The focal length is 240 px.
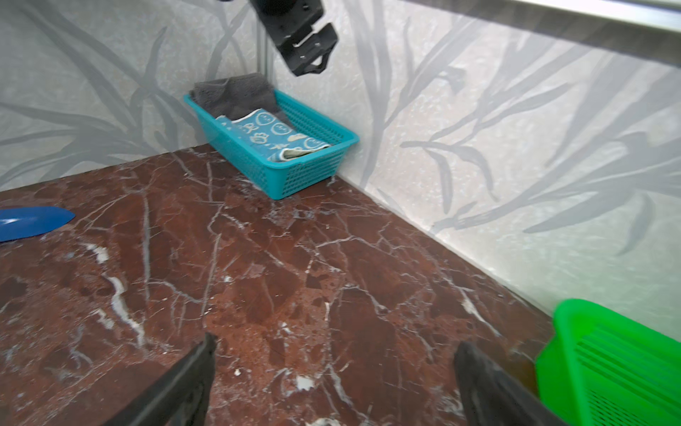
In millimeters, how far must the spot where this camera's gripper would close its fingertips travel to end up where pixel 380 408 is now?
252

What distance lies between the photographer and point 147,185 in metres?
0.471

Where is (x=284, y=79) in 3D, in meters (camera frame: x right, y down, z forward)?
(-0.135, -0.358, 0.681)

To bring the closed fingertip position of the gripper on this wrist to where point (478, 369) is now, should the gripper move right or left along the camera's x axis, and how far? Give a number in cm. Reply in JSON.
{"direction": "right", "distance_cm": 4.9}

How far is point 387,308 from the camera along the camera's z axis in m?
0.374

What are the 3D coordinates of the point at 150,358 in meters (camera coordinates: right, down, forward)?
(-0.205, 0.152, 0.271)

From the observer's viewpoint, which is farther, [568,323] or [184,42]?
[184,42]

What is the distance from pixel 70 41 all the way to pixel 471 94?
2.314 feet

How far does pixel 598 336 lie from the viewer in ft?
1.056

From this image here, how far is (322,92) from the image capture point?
2.022 ft

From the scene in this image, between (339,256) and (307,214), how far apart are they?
11.4 centimetres

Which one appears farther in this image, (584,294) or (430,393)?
(584,294)

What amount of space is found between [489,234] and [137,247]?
62.6 centimetres

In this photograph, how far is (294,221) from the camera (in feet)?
1.559

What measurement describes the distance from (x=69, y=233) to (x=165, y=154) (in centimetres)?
24.4

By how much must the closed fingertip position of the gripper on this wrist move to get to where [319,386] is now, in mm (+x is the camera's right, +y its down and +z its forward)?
(-13, 139, 189)

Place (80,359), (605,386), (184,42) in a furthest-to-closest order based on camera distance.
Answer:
(184,42) > (605,386) > (80,359)

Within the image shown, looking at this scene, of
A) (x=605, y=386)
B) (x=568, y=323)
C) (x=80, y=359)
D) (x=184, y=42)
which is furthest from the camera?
(x=184, y=42)

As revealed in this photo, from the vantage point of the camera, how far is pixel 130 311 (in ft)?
0.992

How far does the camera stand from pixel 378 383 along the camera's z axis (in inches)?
11.66

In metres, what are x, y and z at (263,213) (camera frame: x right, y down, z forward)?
(-0.135, -0.001, 0.475)

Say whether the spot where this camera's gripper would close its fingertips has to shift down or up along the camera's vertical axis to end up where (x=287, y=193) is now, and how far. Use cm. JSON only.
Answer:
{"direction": "up", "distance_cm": 9.1}

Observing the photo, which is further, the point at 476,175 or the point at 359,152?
the point at 359,152

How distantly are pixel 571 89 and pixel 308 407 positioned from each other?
523mm

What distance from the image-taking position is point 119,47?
466 millimetres

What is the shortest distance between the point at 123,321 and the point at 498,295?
1.889 feet

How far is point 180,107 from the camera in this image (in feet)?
1.949
